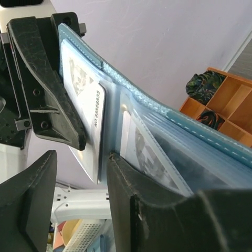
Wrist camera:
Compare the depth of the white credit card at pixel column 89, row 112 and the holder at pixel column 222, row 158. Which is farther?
I think the white credit card.
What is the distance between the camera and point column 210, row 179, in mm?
It's about 98 mm away.
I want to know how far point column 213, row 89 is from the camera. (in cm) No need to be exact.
Point column 213, row 89 sits about 57 cm away.
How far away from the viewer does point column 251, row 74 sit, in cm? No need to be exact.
57 cm or so.
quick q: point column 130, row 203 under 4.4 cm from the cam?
No
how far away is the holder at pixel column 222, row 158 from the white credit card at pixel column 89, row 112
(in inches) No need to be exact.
That's roughly 3 in.
